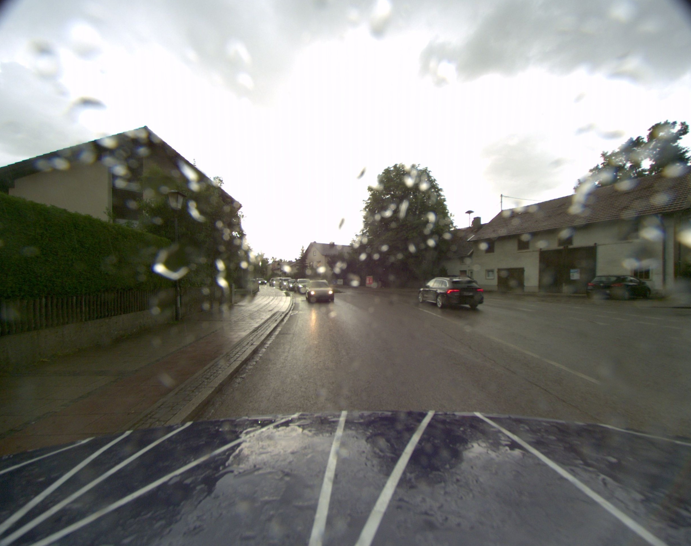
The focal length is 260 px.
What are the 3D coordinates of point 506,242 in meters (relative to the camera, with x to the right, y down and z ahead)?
(15.31, -2.86, 24.65)

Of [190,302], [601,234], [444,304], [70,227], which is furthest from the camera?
[601,234]

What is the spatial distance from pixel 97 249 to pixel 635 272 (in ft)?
89.4

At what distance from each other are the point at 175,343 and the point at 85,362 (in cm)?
155

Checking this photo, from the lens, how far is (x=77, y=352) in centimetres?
489

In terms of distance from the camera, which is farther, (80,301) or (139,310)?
(139,310)

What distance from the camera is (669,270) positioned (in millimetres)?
15948

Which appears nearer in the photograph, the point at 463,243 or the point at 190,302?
the point at 190,302

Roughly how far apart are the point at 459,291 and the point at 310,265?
5784cm

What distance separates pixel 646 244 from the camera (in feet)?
55.2

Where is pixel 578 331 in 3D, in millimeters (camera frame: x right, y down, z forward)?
(6611, 1676, 7275)

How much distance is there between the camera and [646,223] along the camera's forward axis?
16.9 metres

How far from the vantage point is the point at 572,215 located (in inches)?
836

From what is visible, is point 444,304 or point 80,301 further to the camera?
point 444,304

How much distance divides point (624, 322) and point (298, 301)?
53.3 ft

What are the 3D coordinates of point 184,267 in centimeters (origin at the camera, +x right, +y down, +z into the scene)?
(-560, -17, 897)

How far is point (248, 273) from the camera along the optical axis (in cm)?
2910

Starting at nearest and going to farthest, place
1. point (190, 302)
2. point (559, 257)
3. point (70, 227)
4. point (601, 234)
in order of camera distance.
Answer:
1. point (70, 227)
2. point (190, 302)
3. point (601, 234)
4. point (559, 257)

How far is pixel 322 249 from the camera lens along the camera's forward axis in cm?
6276

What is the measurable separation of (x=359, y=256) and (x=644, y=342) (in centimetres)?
2853

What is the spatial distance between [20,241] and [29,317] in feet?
4.01

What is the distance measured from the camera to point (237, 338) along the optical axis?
6749 millimetres

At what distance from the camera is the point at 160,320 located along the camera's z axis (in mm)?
7548
